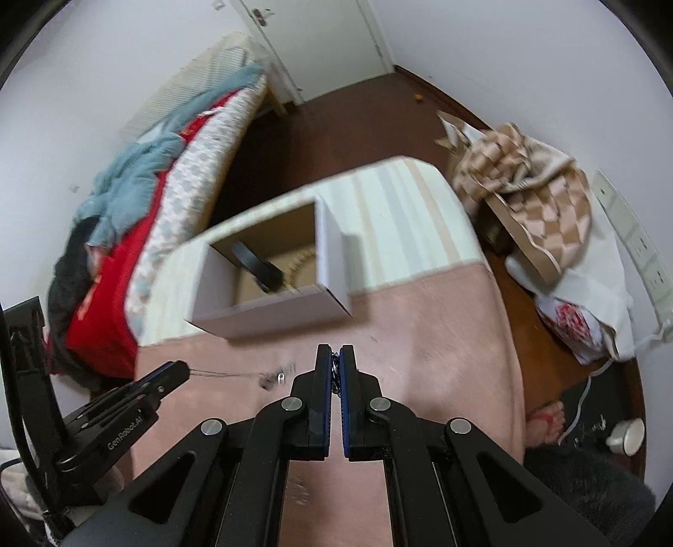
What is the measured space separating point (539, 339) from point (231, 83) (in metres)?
2.019

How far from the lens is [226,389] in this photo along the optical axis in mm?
284

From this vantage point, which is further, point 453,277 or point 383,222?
point 383,222

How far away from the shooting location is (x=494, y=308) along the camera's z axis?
21.8 cm

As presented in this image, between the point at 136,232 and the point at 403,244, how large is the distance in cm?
69.3

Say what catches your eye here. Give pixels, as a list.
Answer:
- thin dark chain (335,373)
- white cup (627,438)

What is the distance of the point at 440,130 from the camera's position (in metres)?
1.042

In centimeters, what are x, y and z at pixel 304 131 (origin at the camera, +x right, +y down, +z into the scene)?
(-20.5, -103.6, 151.0)

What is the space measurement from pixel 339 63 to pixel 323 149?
112.4cm

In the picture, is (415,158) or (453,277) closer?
(453,277)

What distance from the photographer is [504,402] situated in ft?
0.570

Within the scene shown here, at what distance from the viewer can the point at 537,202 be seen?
0.477 meters

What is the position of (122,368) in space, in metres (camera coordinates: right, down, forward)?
(-0.673, 0.261, 0.584)

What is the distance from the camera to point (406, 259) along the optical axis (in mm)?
276

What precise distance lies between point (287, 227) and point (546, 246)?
0.531 metres

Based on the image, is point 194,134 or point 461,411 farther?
point 194,134

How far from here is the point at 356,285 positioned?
285 mm

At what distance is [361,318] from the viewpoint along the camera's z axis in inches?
10.42
